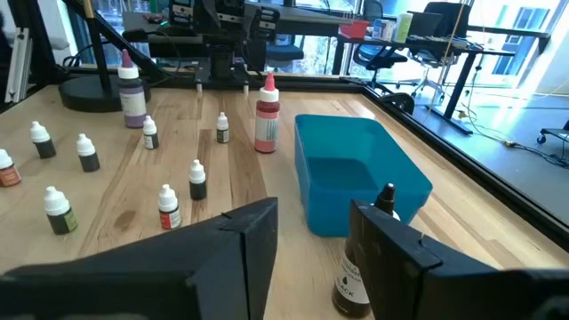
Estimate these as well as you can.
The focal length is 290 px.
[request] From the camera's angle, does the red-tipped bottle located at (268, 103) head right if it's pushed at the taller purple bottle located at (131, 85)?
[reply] No.
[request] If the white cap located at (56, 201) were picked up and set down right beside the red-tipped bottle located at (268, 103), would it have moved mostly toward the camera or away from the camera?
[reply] Away from the camera.
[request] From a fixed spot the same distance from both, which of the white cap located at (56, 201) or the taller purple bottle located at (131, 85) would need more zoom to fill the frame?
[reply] The white cap.
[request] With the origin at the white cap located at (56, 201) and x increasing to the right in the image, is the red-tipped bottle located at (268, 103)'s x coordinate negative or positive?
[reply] Positive.
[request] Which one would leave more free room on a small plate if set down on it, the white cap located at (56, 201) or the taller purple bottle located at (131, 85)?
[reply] The white cap.
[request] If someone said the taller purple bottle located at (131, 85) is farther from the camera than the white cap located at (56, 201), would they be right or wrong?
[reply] Right.
